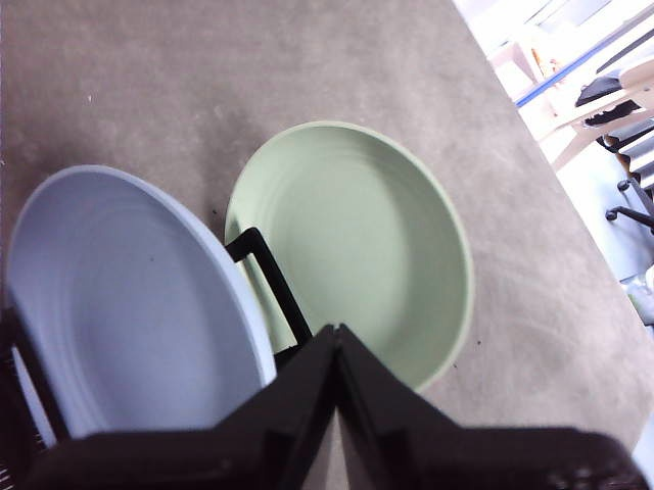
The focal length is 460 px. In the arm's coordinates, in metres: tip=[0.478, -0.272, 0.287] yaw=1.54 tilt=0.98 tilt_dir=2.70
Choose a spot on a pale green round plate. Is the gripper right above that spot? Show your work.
Pale green round plate: at (362, 230)
Where the gripper would land: (191, 426)
Offset right in the image ≈ 0.095 m
Offset up in the image ≈ 0.133 m
Image right, in the arm's axes = (cos(yaw), sin(yaw)) = (cos(1.54), sin(1.54)) = (0.031, 1.000)
Image up, in the arm's axes = (-sin(yaw), cos(yaw)) = (-1.000, 0.031)
Move = offset right × image right + offset up × image up = 0.095 × (0.031, 1.000) + 0.133 × (-1.000, 0.031) = (-0.130, 0.099) m
Goal = tip + move = (0.478, -0.272) + (-0.130, 0.099) = (0.348, -0.173) m
Distance to move = √((-0.130)² + 0.099²) = 0.163 m
Lined up (within 0.02 m)? 0.163 ≥ 0.02, so no
